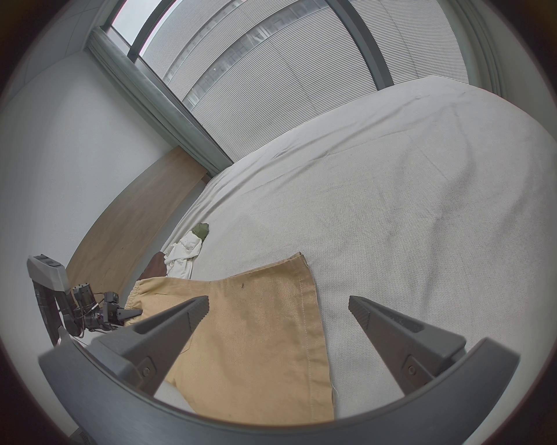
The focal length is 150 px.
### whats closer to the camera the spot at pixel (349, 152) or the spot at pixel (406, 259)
spot at pixel (406, 259)

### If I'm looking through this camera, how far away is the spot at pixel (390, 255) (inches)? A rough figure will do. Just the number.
6

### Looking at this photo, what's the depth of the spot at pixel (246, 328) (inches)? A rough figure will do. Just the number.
8

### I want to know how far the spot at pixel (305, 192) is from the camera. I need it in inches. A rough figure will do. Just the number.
13

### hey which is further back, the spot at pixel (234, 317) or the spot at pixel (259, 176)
spot at pixel (259, 176)

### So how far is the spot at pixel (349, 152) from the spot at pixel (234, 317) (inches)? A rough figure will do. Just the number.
17

